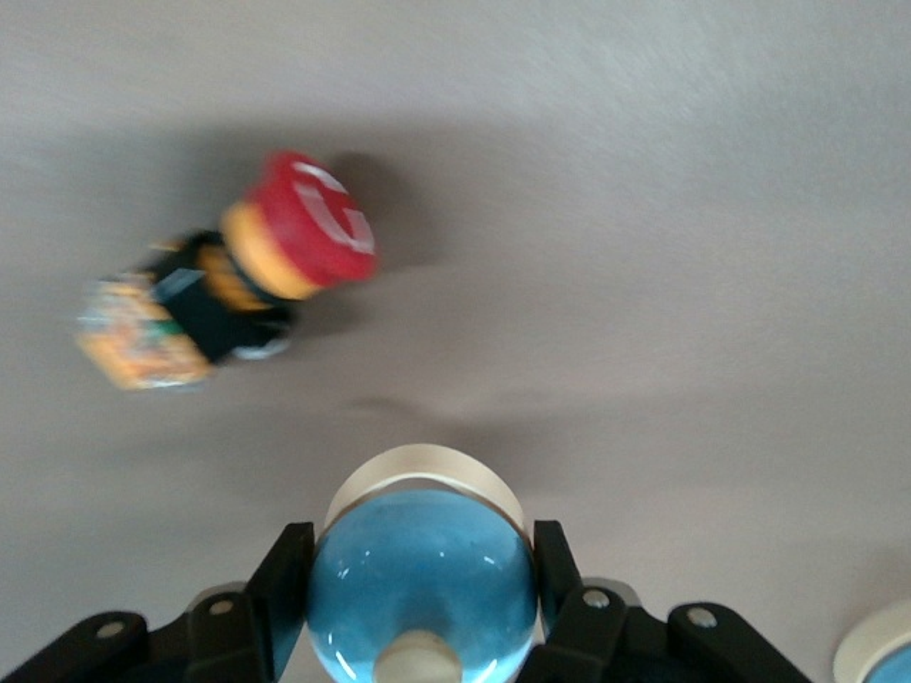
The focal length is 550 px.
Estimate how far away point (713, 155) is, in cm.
16.0
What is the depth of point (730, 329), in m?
0.180
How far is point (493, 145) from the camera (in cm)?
15.9
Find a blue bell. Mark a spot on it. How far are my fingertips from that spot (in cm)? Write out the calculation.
Where the fingertips would meet: pixel (422, 544), depth ≈ 16.4 cm
Blue bell: pixel (422, 576), depth ≈ 12.2 cm
Ahead = object depth - fingertip depth = 12.2 - 16.4 = -4.2 cm
Right of the fingertips ≈ 0.3 cm
Down from the fingertips ≈ -0.8 cm
Straight-line distance = √(ahead² + right² + down²) = √((-4.2)² + 0.3² + (-0.8)²) = 4.3 cm
